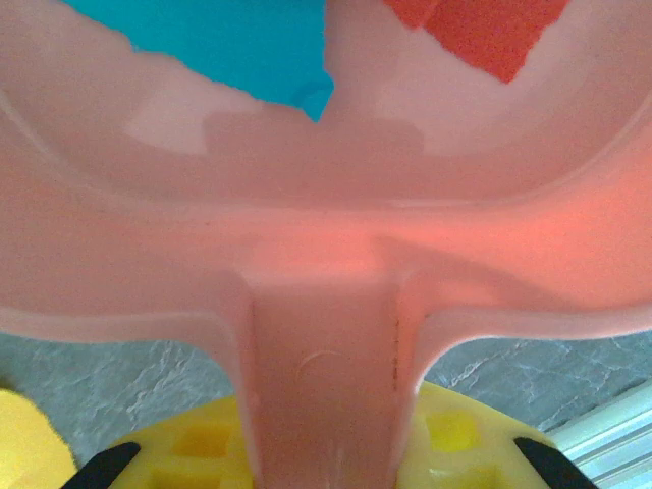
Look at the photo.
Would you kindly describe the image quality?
Slightly soft and grainy
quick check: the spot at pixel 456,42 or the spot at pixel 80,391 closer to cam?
the spot at pixel 456,42
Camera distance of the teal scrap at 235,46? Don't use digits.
seven centimetres
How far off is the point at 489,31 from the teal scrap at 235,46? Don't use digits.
four centimetres
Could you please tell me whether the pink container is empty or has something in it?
It has some torn-looking scraps in it.
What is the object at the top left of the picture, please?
A teal scrap with ragged edges
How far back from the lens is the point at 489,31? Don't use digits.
seven centimetres
